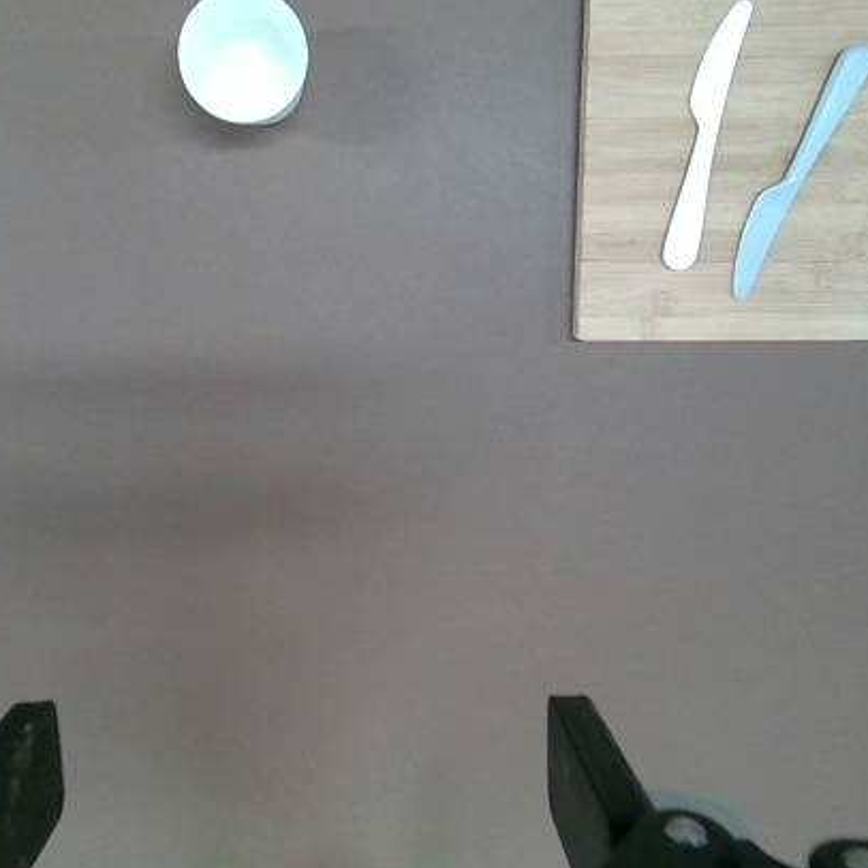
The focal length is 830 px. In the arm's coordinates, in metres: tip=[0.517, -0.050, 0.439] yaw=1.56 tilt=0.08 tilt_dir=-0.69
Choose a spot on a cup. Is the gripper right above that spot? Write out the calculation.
Cup: pixel (240, 45)
Going straight down, the gripper lands at: (368, 385)
Offset right in the image ~ -0.072 m
Offset up in the image ~ 0.215 m
Image right, in the arm's axes = (cos(yaw), sin(yaw)) = (cos(1.56), sin(1.56)) = (0.011, 1.000)
Image up, in the arm's axes = (-sin(yaw), cos(yaw)) = (-1.000, 0.011)
Move = offset right * image right + offset up * image up = -0.072 * (0.011, 1.000) + 0.215 * (-1.000, 0.011) = (-0.216, -0.070) m
New position = tip + move = (0.517, -0.050) + (-0.216, -0.070) = (0.301, -0.120) m
Distance to move = sqrt((-0.216)**2 + (-0.070)**2) = 0.227 m
Lined up (within 0.02 m)? 0.227 >= 0.02, so no
